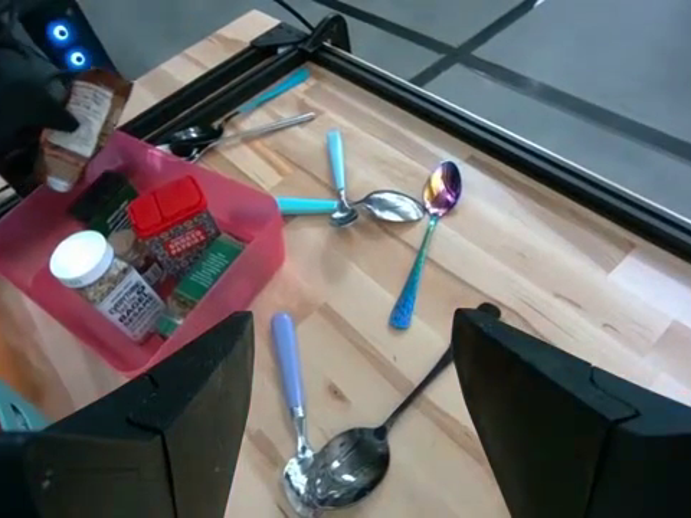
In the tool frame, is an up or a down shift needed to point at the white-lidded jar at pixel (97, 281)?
down
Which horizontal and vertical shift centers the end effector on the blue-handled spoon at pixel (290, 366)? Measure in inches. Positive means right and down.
[-1.3, 6.3]
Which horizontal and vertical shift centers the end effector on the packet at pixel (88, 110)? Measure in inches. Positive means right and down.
[-7.9, -1.3]
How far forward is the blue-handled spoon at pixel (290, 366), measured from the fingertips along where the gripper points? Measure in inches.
8.9
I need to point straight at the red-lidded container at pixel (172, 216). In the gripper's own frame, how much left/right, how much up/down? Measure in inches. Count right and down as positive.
[-5.2, 2.0]
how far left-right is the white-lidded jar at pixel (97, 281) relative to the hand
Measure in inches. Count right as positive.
-6.9
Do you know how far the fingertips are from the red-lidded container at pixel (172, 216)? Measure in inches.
12.3
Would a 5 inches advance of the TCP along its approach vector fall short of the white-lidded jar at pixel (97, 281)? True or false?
True.
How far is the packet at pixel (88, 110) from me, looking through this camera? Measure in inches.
15.2
